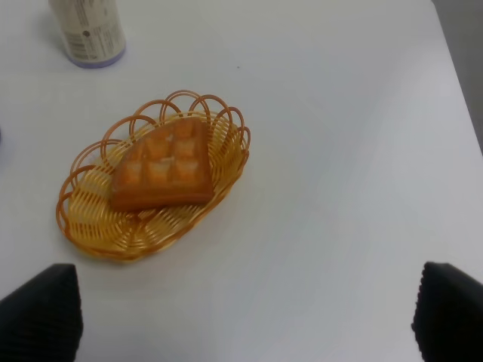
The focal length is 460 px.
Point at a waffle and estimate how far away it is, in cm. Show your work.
Location: (162, 165)
Edges: (116, 167), (209, 159)
Span in pixels = √((209 − 116)² + (167 − 159)²) = 93 px
Actual span ≈ 7.6 cm
Distance = focal length × actual span ÷ span in pixels = 460 × 7.6 ÷ 93 = 37.6 cm
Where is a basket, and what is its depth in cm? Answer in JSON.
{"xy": [98, 226], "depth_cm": 37.8}
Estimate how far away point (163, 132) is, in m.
0.395
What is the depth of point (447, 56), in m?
0.533
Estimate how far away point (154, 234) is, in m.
0.376
